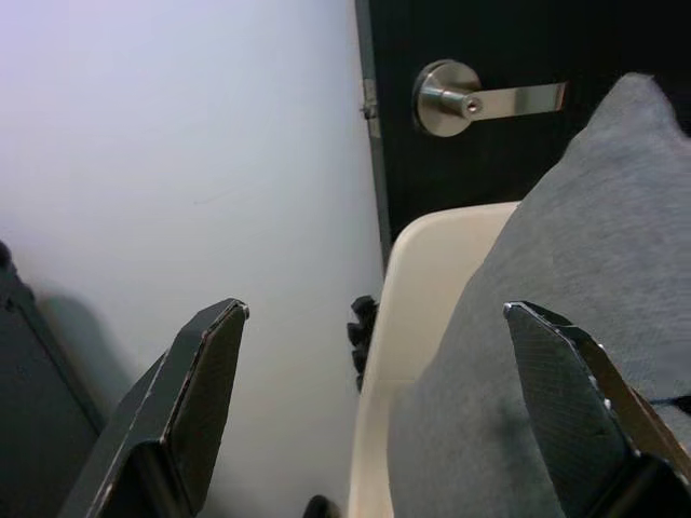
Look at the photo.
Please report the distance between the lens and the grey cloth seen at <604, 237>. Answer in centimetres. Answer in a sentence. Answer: The grey cloth seen at <604, 237> lies at roughly 15.6 centimetres from the camera.
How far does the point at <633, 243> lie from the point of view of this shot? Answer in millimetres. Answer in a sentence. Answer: The point at <633, 243> has a depth from the camera of 148 millimetres.
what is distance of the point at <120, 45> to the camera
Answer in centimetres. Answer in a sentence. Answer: The distance between the lens and the point at <120, 45> is 40.0 centimetres.
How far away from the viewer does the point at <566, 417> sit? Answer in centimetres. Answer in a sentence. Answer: In camera coordinates, the point at <566, 417> has a depth of 8.3 centimetres.
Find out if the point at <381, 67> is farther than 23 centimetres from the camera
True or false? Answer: true
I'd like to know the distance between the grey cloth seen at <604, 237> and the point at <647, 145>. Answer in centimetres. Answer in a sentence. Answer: The Euclidean distance from the grey cloth seen at <604, 237> to the point at <647, 145> measures 3.7 centimetres.
